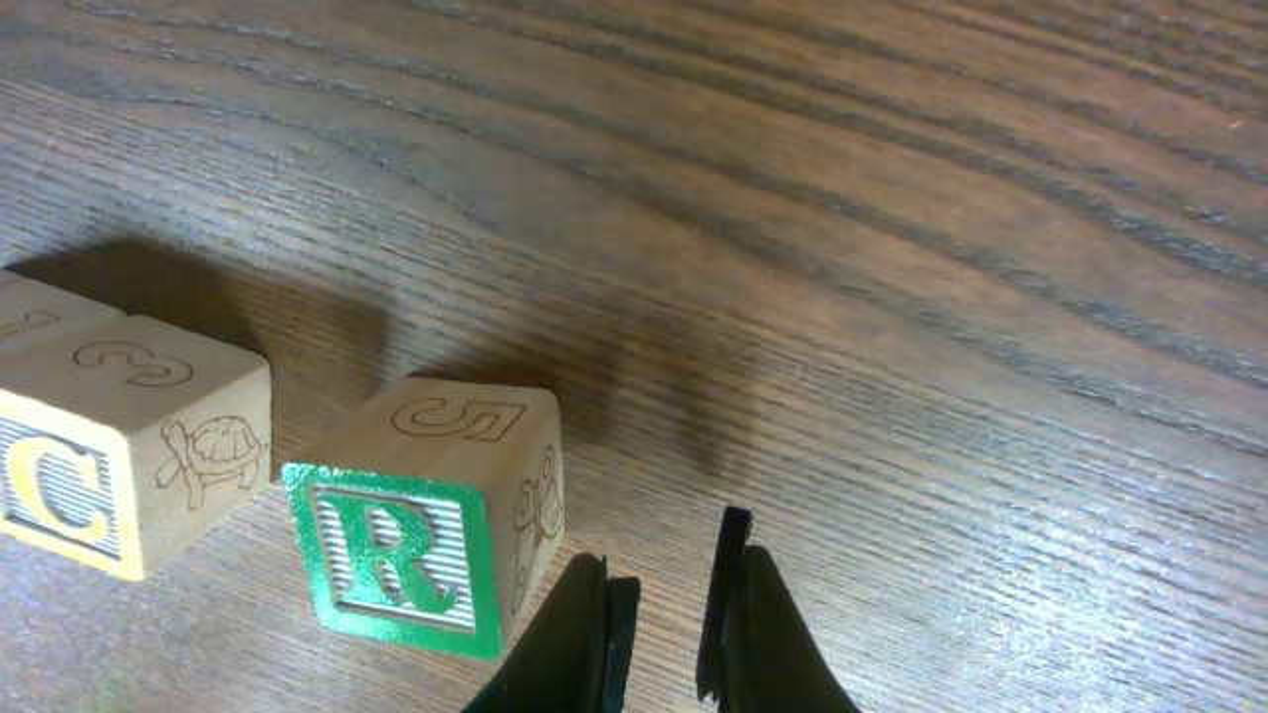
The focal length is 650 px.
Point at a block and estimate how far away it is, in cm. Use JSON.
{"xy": [424, 488], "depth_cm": 8.5}
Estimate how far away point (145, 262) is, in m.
0.116
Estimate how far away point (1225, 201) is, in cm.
7.9
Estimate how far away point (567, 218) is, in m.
0.097
